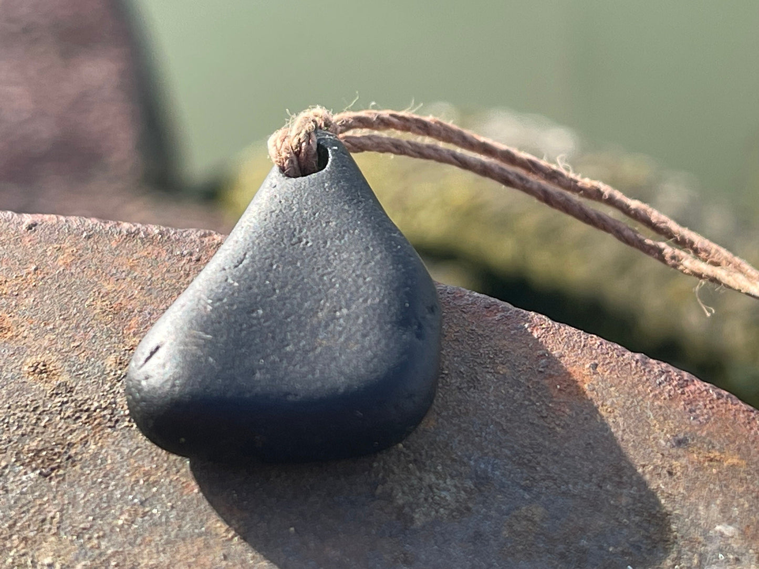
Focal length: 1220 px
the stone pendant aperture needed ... 29 mm.
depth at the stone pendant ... 114 mm.
